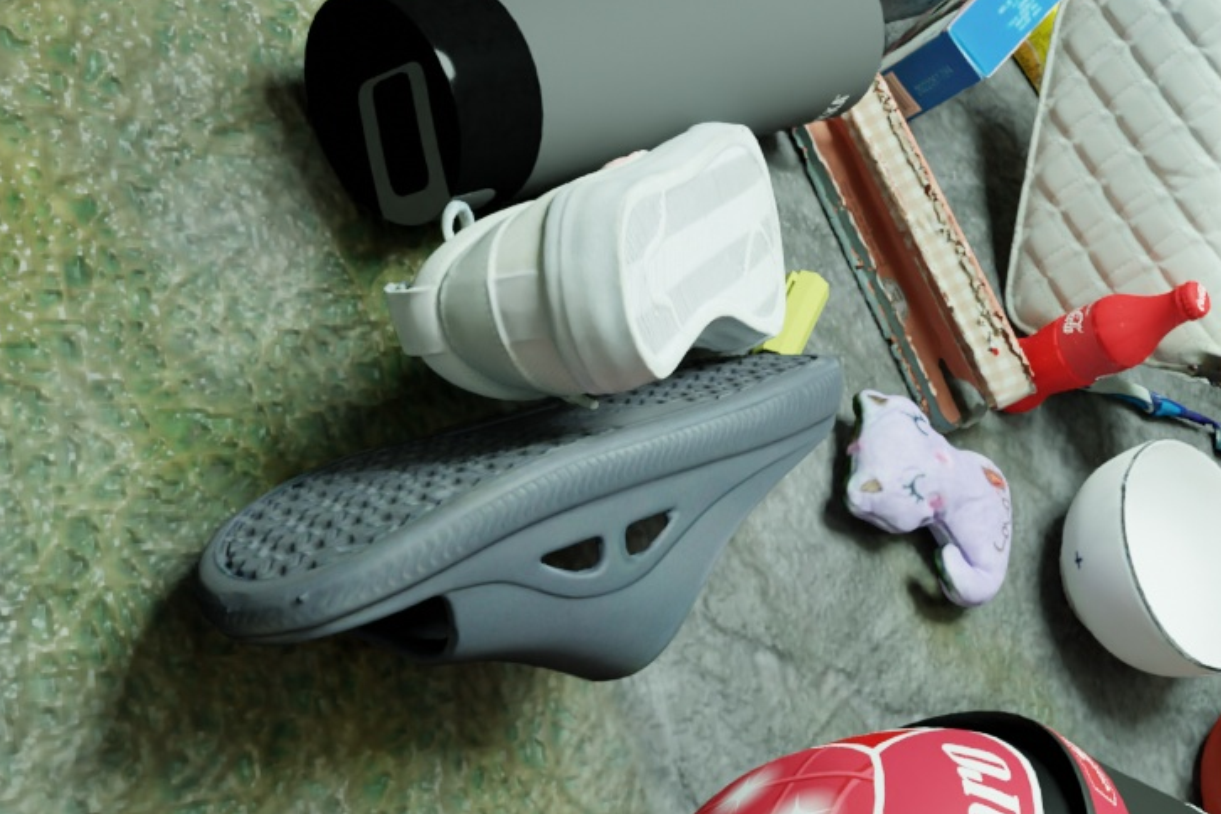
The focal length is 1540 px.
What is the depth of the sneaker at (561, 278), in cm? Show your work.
Edges: (404, 351), (774, 204)
Physical size across the line of sight ~ 14.3 cm
Apparent size = sqrt((774 - 404)**2 + (351 - 204)**2) = 398 px
Distance = focal length * physical size / apparent size = 1540 * 14.3 / 398 = 55.3 cm
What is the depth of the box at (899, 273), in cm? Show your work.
Edges: (835, 117), (985, 413)
Physical size across the line of sight ~ 15.7 cm
Apparent size = sqrt((985 - 835)**2 + (413 - 117)**2) = 332 px
Distance = focal length * physical size / apparent size = 1540 * 15.7 / 332 = 72.8 cm
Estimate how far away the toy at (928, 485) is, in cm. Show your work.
Edges: (855, 430), (1008, 565)
Physical size across the line of sight ~ 9.0 cm
Apparent size = sqrt((1008 - 855)**2 + (565 - 430)**2) = 204 px
Distance = focal length * physical size / apparent size = 1540 * 9.0 / 204 = 67.9 cm
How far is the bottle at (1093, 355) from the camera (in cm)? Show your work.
Edges: (1003, 411), (1208, 294)
Physical size across the line of sight ~ 11.1 cm
Apparent size = sqrt((1208 - 1003)**2 + (411 - 294)**2) = 236 px
Distance = focal length * physical size / apparent size = 1540 * 11.1 / 236 = 72.4 cm
